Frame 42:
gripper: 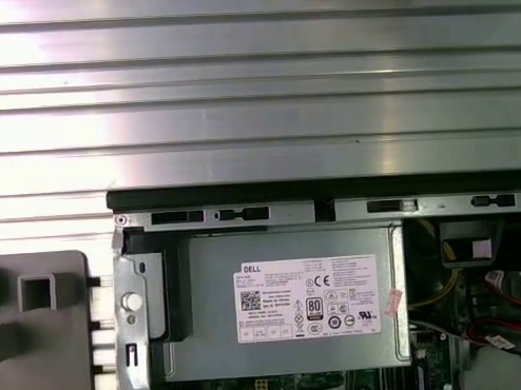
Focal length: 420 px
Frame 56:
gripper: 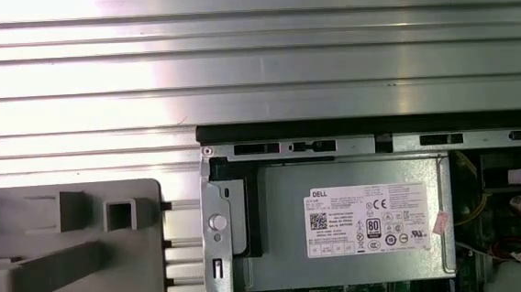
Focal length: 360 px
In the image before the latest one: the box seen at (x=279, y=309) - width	7.6 cm
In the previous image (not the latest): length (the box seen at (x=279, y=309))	11.4 cm
